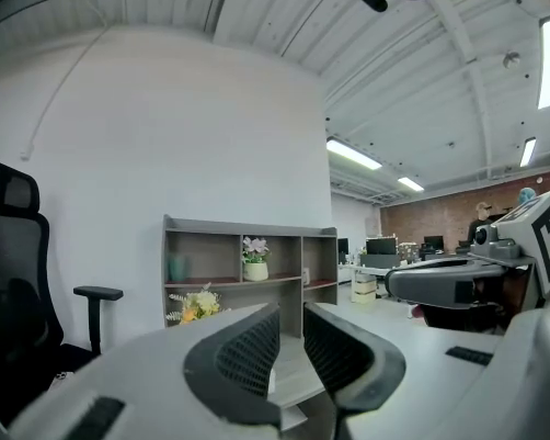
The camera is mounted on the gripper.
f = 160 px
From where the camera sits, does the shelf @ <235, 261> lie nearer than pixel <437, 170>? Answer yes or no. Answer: Yes
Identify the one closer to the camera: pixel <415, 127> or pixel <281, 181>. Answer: Comparing pixel <415, 127> and pixel <281, 181>, the smaller distance from the camera belongs to pixel <281, 181>.
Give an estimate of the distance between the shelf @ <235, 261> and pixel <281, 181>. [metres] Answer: The real-world distance between the shelf @ <235, 261> and pixel <281, 181> is approximately 0.52 m.
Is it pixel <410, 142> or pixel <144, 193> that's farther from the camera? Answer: Checking pixel <410, 142> against pixel <144, 193>, the farther from the camera turns out to be pixel <410, 142>.
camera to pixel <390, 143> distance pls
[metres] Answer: Pixel <390, 143> sits 2.25 m from the camera.
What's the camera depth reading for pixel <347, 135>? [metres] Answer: The photo places pixel <347, 135> at a depth of 2.26 m.
